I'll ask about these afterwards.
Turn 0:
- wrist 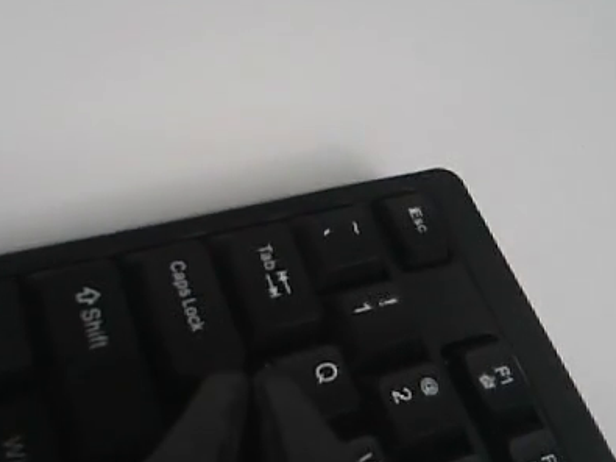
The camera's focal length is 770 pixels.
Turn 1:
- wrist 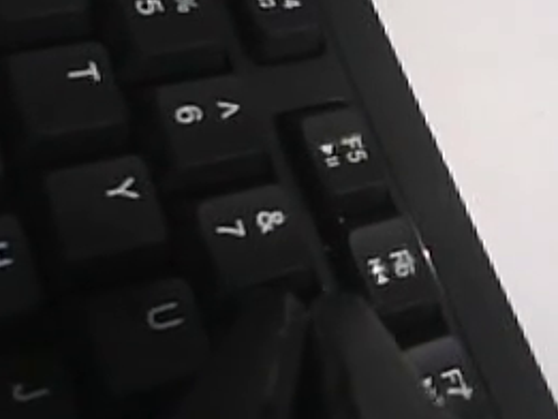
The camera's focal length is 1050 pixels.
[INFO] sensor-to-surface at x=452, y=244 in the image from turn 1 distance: 160 millimetres
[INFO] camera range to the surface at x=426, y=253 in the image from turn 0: 171 millimetres
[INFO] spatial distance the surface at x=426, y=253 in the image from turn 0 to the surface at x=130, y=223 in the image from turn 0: 67 millimetres
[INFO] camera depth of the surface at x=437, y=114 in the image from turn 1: 200 millimetres
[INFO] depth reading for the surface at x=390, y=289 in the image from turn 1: 151 millimetres
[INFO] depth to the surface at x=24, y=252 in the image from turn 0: 148 millimetres
